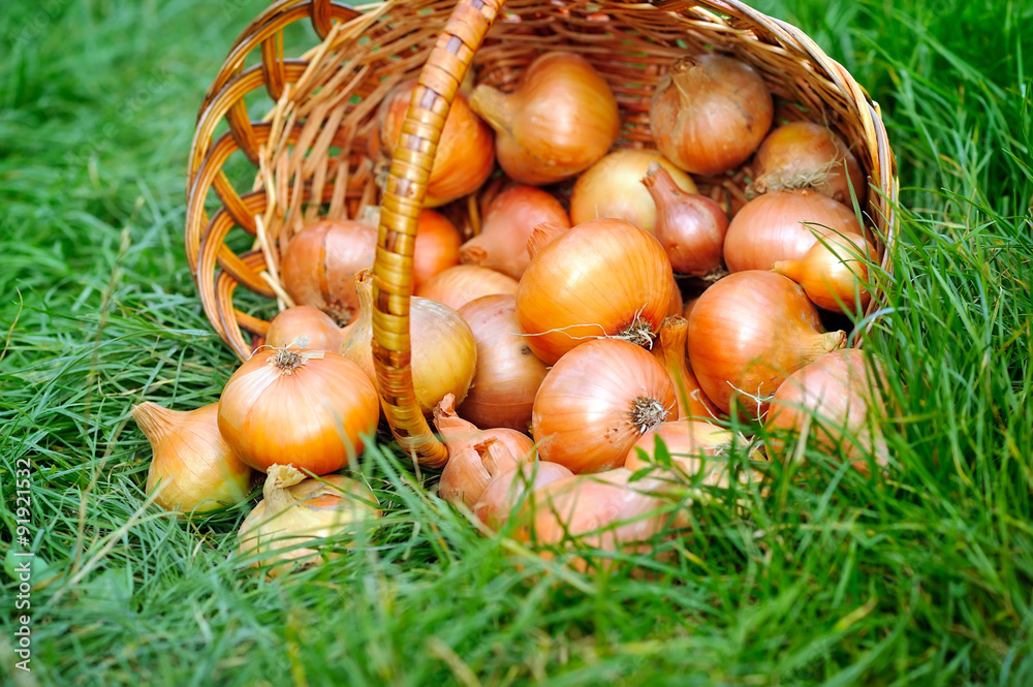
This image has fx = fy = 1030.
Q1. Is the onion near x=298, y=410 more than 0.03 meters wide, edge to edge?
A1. Yes.

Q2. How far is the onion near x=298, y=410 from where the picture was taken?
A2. It's about 0.460 meters away.

